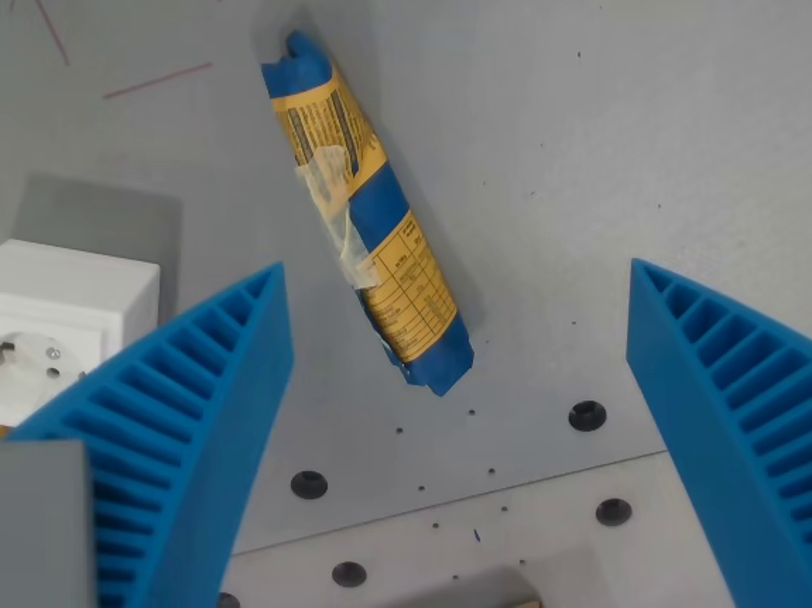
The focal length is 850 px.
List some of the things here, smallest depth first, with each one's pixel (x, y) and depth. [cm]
white power socket: [64, 312]; 32.7 cm
blue and yellow package: [381, 248]; 33.5 cm

